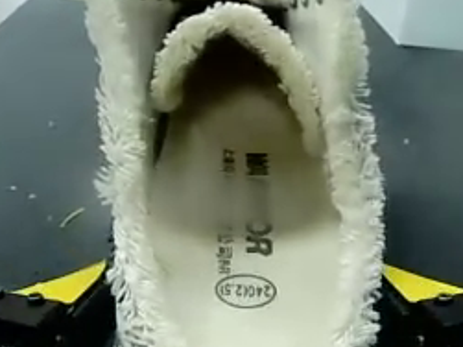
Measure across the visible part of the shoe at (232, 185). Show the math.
Physical size ≈ 7.0 cm
Edge pixels: (107, 201), (378, 167)
Size in pixels = √((378 − 107)² + (201 − 167)²) = 273 px
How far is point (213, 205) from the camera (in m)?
0.13
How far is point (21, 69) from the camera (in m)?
0.24
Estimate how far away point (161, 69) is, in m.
0.12
